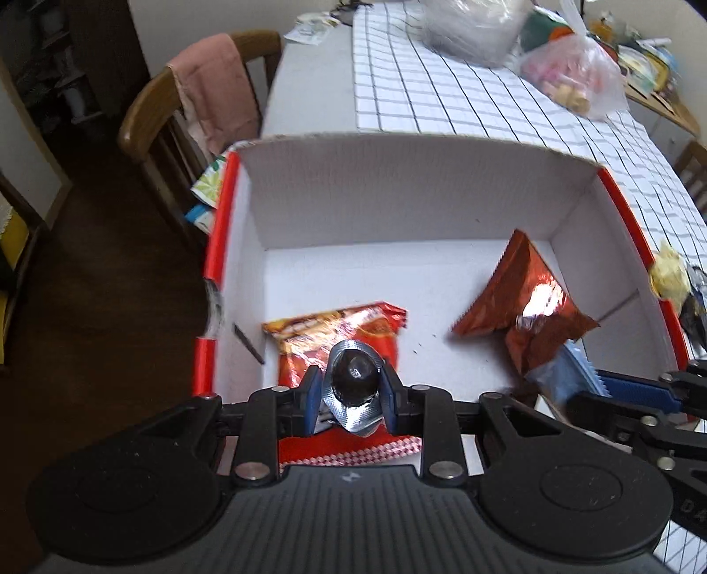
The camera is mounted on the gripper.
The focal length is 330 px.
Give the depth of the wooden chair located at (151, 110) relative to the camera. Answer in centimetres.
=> roughly 39.6 cm
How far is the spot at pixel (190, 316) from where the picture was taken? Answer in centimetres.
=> roughly 101.0 cm
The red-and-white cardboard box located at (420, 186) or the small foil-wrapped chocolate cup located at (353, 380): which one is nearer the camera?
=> the small foil-wrapped chocolate cup
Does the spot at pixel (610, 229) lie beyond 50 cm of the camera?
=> no
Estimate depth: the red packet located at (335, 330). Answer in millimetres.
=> roughly 206 mm
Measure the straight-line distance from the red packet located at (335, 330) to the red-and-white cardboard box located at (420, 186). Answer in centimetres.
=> roughly 11.6 cm
